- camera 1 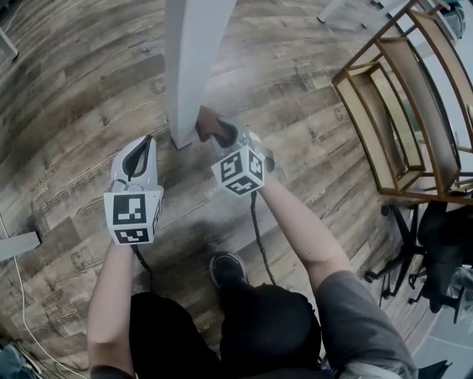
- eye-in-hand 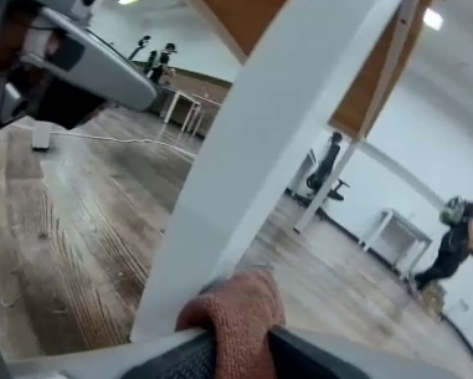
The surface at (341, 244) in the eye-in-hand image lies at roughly 1.74 m from the camera.
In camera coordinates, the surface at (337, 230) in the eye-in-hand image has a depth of 2.58 m.
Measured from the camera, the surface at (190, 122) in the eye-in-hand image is 4.38 m away.
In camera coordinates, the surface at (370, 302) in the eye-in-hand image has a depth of 0.68 m.
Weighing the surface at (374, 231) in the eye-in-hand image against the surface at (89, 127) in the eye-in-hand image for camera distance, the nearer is the surface at (89, 127) in the eye-in-hand image.
